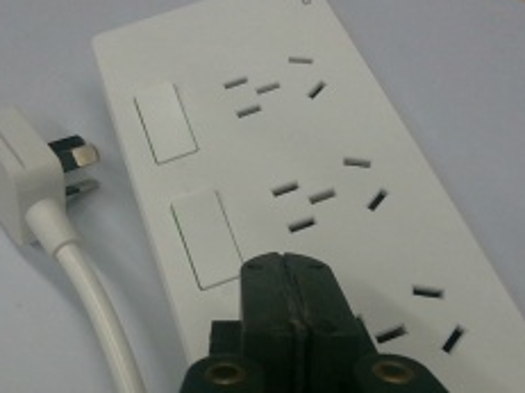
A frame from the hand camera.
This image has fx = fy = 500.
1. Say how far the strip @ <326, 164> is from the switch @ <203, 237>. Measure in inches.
1.7 inches
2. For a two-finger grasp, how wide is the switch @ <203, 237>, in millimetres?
14 millimetres
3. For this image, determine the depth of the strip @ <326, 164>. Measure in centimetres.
14.8 centimetres
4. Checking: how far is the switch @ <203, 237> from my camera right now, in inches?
5.6 inches
